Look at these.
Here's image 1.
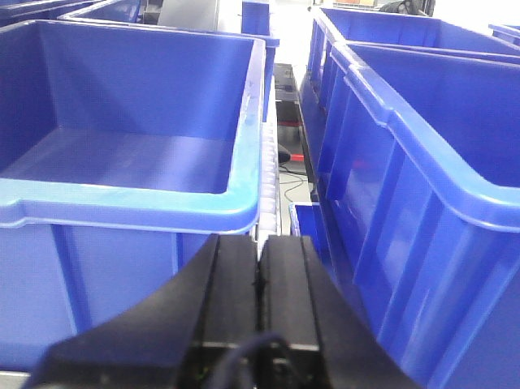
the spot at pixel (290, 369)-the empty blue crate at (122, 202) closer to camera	The spot at pixel (290, 369)
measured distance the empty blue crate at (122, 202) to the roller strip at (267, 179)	41.0 centimetres
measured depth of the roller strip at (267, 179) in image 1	59.6 centimetres
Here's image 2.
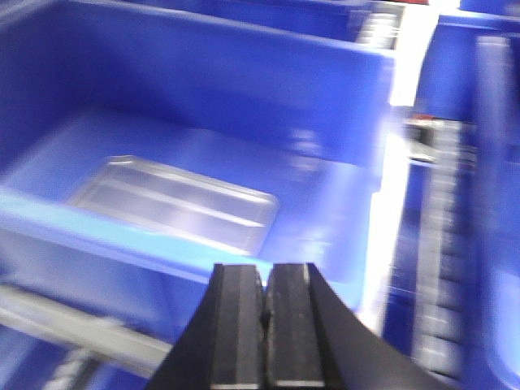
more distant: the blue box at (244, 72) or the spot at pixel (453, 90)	The spot at pixel (453, 90)
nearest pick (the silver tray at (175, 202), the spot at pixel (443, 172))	The silver tray at (175, 202)
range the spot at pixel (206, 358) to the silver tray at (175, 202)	43.3 centimetres
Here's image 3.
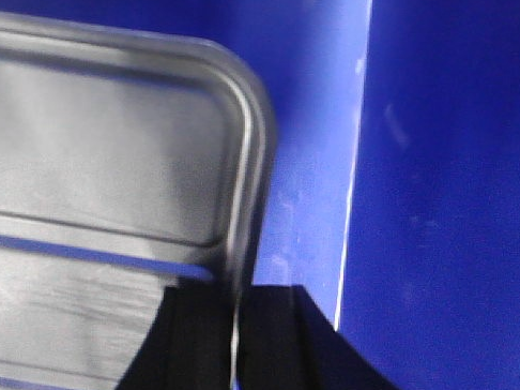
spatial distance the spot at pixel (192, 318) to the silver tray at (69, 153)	4.5 centimetres
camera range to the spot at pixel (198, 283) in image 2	26.4 centimetres
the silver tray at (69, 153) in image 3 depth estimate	11.3 centimetres
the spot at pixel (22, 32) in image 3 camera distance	10.4 centimetres
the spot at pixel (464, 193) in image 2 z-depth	53.9 centimetres
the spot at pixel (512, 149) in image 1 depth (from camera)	55.5 centimetres
